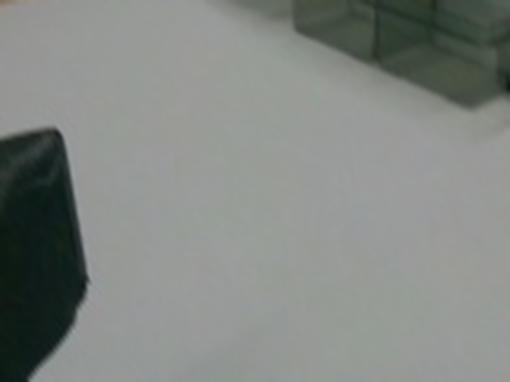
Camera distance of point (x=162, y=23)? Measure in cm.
40.8
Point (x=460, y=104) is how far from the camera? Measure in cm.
32.3
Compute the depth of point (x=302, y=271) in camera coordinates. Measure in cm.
22.8
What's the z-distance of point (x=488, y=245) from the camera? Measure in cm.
23.5
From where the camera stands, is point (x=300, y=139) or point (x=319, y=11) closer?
point (x=300, y=139)
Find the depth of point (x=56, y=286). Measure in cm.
8.7
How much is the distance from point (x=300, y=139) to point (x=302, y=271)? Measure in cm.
8.4
